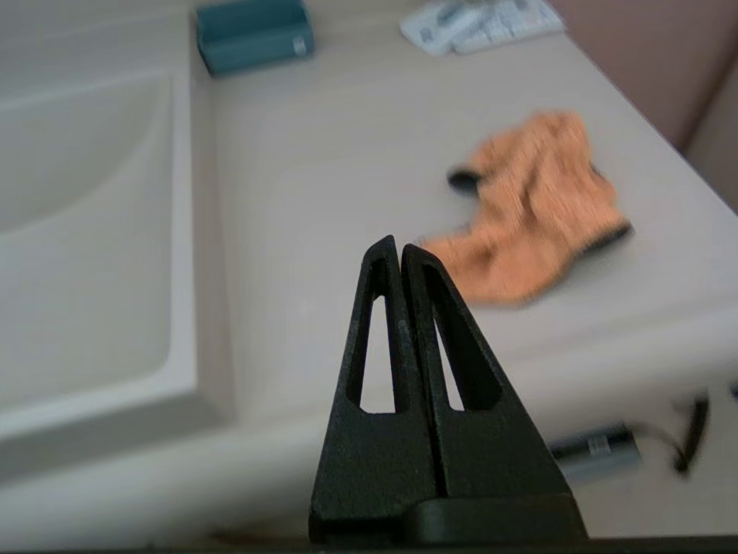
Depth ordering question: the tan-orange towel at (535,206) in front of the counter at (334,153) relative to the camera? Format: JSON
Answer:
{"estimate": true}
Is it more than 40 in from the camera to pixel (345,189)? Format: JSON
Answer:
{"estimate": false}
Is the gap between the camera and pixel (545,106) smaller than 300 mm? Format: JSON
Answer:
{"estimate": false}
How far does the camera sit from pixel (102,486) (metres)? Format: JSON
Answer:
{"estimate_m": 0.304}
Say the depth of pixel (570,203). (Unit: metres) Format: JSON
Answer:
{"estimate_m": 0.333}
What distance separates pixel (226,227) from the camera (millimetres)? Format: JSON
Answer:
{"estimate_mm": 409}
